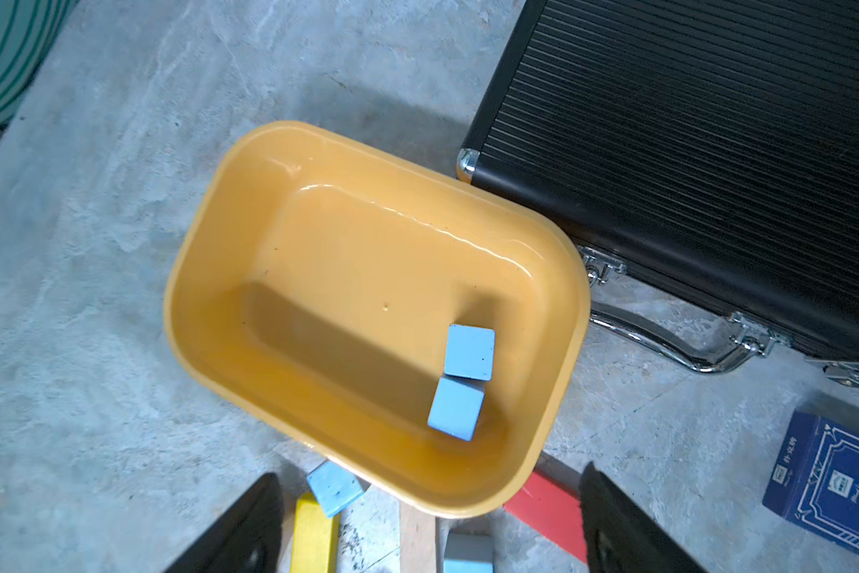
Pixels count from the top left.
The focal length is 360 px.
If the blue block seen at (469, 341) and the yellow brick seen at (315, 540) are sorted by x with reverse=True, which ends up last, the blue block seen at (469, 341) or the yellow brick seen at (315, 540)?
(A) the blue block
(B) the yellow brick
B
Would you advise leaving a smaller empty area for the blue block seen at (469, 341) than for the yellow bin seen at (344, 252) on a desk?
(A) no
(B) yes
B
Tap the blue cube seen at (336, 486) on its right side, camera view. Does the blue cube seen at (336, 486) end up closer or farther, relative to the blue block seen at (469, 341)?
(A) farther
(B) closer
A
If a camera's view just spans the blue block seen at (469, 341), would the yellow bin seen at (344, 252) at that same distance fit inside it too?
(A) yes
(B) no
B
